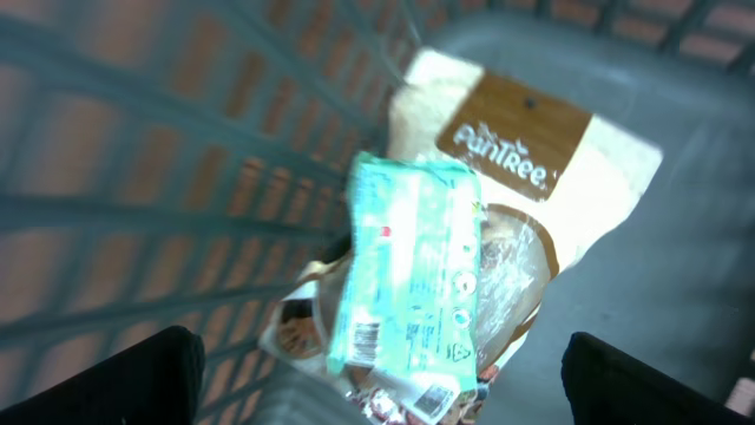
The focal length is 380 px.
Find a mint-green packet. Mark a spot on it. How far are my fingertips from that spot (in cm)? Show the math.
Where the fingertips would meet: at (375, 348), depth ~ 9.5 cm
Mint-green packet: at (407, 307), depth ~ 19.5 cm
Forward = object depth - fingertip depth = 19.5 - 9.5 = 10.0 cm
Right of the fingertips ~ 1.5 cm
Down from the fingertips ~ 1.4 cm
Total distance = sqrt(forward**2 + right**2 + down**2) = sqrt(10.0**2 + 1.5**2 + 1.4**2) = 10.2 cm
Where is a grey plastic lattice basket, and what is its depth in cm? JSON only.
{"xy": [192, 111], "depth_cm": 12.1}
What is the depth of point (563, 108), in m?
0.219
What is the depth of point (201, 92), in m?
0.121
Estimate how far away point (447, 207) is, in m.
0.195
